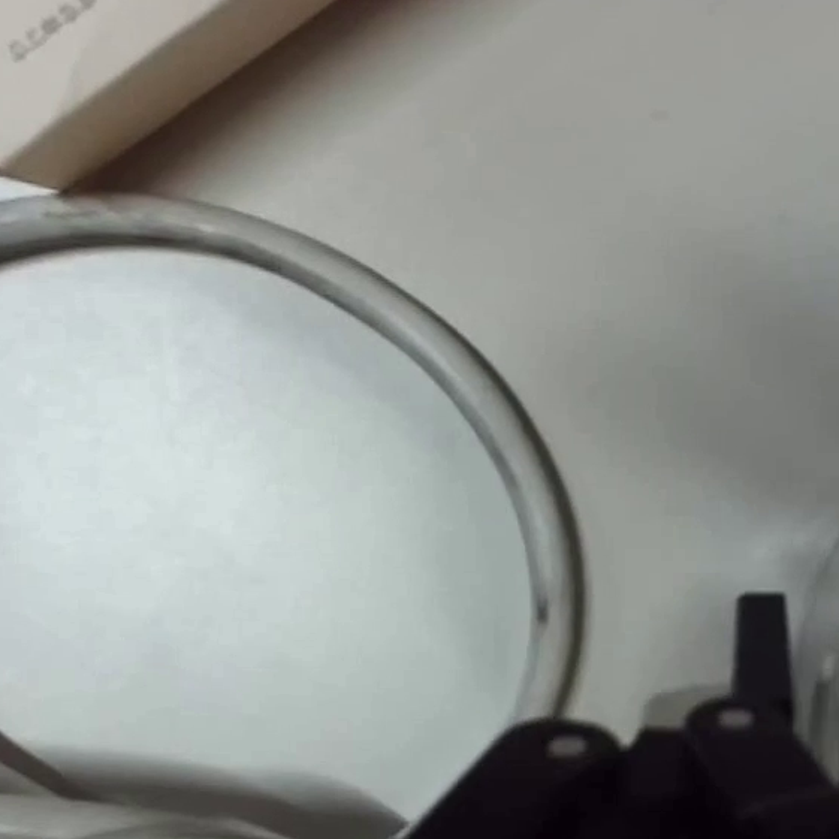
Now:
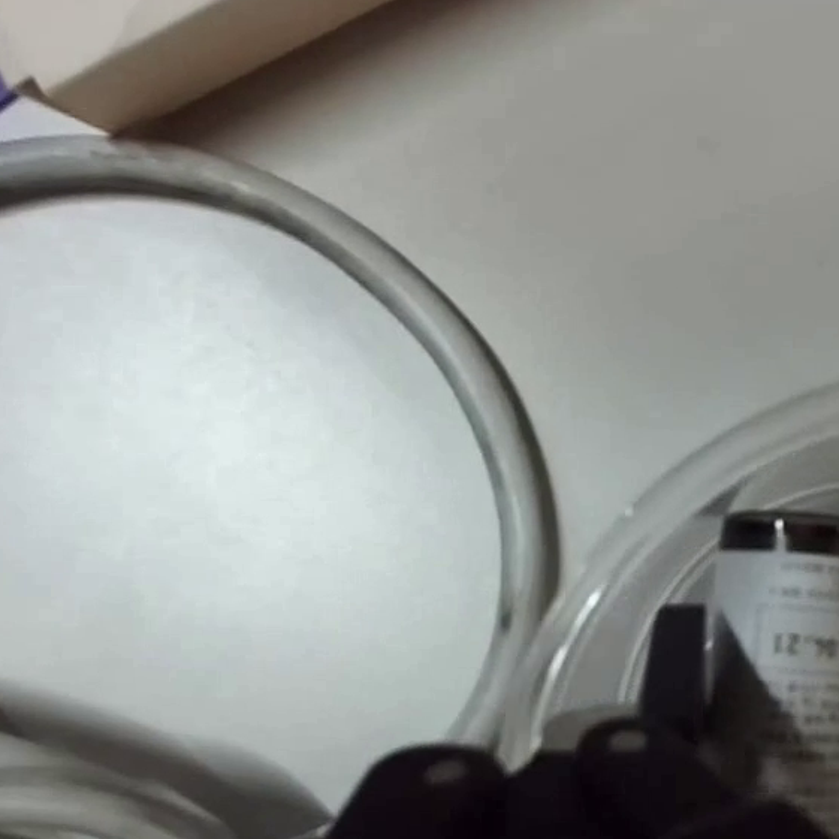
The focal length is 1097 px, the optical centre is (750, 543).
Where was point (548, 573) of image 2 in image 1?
[572, 560]
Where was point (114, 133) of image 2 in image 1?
[63, 190]
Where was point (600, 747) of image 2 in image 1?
[710, 724]
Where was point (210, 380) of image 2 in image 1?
[205, 424]
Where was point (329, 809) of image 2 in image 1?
[408, 812]
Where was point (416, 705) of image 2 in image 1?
[469, 705]
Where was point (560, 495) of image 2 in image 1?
[570, 484]
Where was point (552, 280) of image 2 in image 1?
[527, 275]
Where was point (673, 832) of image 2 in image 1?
on the gripper
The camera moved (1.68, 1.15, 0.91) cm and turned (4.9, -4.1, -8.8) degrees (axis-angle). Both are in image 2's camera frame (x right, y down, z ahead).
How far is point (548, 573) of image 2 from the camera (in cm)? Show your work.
Same point in image 1: (572, 560)
Lens distortion: small
Corrected for the turn = (572, 560) rotated by (-4.9, 4.1, 8.8) degrees = (643, 632)
Disparity in x = 643 - 548 = 95 px
Pixels from centre = 643 - 750 = -107 px
Depth = (focal length * move right - pixels from centre * move ahead) / disparity = (1097 * 1.68 - (-107) * 0.91) / 95 = (1842.96 - (-97.37)) / 95 = 1940.33 / 95 = 20.4 cm
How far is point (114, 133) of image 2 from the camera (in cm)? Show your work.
Same point in image 1: (63, 190)
Lens distortion: small
Corrected for the turn = (63, 190) rotated by (-4.9, 4.1, 8.8) degrees = (234, 214)
Disparity in x = 234 - 114 = 120 px
Pixels from centre = 234 - 750 = -516 px
Depth = (focal length * move right - pixels from centre * move ahead) / disparity = (1097 * 1.68 - (-516) * 0.91) / 120 = (1842.96 - (-469.56)) / 120 = 2312.52 / 120 = 19.3 cm
